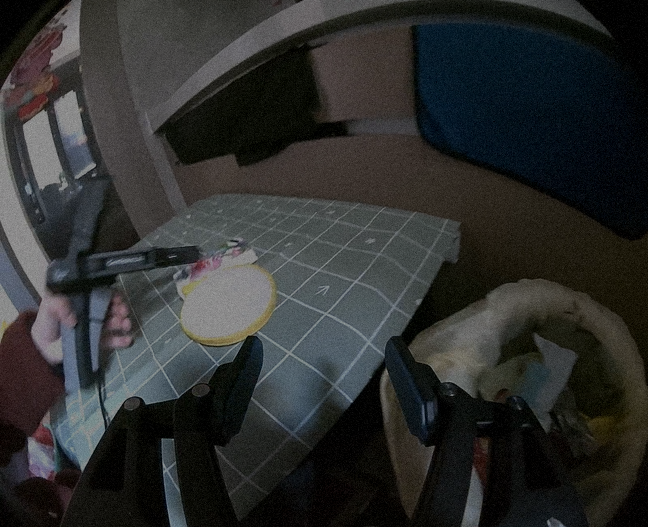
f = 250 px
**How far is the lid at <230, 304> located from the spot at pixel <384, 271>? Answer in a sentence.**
A string stretched from the lid at <230, 304> to the spot at pixel <384, 271> would measure 0.161 m.

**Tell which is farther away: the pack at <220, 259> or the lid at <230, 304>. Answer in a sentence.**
Comparing how far the pack at <220, 259> and the lid at <230, 304> are from the camera, the farther is the pack.

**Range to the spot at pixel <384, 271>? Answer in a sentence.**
From the viewpoint of this photo, the spot at pixel <384, 271> is 0.258 m away.

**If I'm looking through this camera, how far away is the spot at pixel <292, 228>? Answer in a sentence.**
The distance from the camera to the spot at pixel <292, 228> comes out to 0.371 m.

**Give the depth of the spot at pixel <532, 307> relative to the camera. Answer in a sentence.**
Relative to the camera, the spot at pixel <532, 307> sits at a depth of 0.150 m.

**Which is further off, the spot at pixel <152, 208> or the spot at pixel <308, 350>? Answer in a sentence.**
Of the spot at pixel <152, 208> and the spot at pixel <308, 350>, the one sitting further away is the spot at pixel <152, 208>.

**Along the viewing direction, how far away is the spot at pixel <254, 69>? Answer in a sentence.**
The spot at pixel <254, 69> is at a depth of 0.324 m.

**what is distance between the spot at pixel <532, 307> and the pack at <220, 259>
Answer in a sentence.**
The direct distance between the spot at pixel <532, 307> and the pack at <220, 259> works out to 0.337 m.

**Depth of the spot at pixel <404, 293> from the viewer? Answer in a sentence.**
In camera coordinates, the spot at pixel <404, 293> has a depth of 0.243 m.

